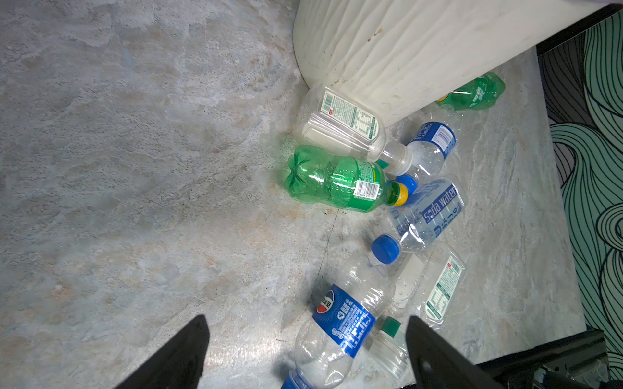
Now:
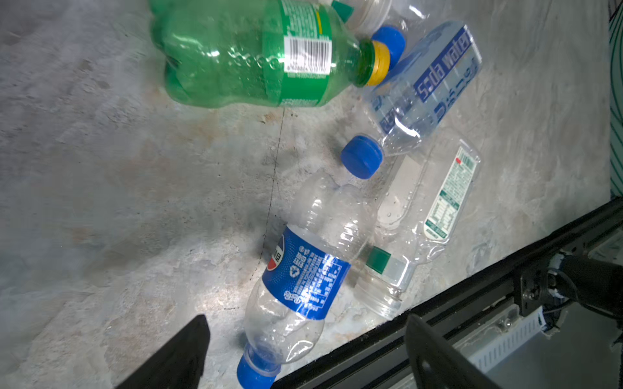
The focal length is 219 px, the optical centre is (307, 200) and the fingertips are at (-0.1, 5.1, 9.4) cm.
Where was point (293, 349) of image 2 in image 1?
[330, 376]
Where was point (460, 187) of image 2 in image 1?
[450, 284]
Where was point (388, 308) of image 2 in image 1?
[398, 367]
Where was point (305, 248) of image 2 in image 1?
[350, 301]
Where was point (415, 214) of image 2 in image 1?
[419, 295]
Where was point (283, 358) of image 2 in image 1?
[323, 382]
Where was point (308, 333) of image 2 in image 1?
[343, 365]
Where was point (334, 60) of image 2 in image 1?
[378, 192]
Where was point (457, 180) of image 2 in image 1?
[448, 278]
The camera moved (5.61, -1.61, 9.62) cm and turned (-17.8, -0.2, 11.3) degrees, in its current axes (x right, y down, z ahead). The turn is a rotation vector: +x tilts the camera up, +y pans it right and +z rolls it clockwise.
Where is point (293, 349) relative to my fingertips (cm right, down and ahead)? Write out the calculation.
Match in image 1: (330, 376)
Lens distortion: small
With the camera's turn undone = (330, 376) rotated by (17.8, 0.2, -11.3) degrees = (350, 278)
Parallax in y = 278 - 349 = -71 px
Pixels from centre = 278 - 200 = 78 px
Depth = (focal length · move down - pixels from centre · move ahead) / parallax = (219 · (-1.61) - 78 · 9.62) / (-71) = (-352.59 - 750.36) / (-71) = -1102.95 / (-71) = 15.5 cm
Right of the camera ≈ -1.0 cm
Down from the camera ≈ 9.9 cm
Offset = (right, down, depth) - fingertips = (-1.0, 9.9, 15.5) - (-0.1, 5.1, 9.4) = (-0.9, 4.8, 6.1) cm
If I closed now, would that point be between the fingertips? no
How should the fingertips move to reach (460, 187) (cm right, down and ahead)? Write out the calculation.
Match in image 1: (450, 284)
Lens distortion: small
With the camera's turn undone = (450, 284) rotated by (17.8, 0.2, -11.3) degrees = (451, 185)
Parallax in x = 451 - 460 = -9 px, too small to triangulate
Depth ≈ 18.6 cm
Right of the camera = (x - centre x) · depth / focal length = (460 - 307) · 18.6 / 219 = 13.0 cm
Down from the camera = (y - centre y) · depth / focal length = (187 - 200) · 18.6 / 219 = -1.1 cm
Offset = (right, down, depth) - fingertips = (13.0, -1.1, 18.6) - (-0.1, 5.1, 9.4) = (13.1, -6.2, 9.2) cm
If I closed now, would that point be between the fingertips? no
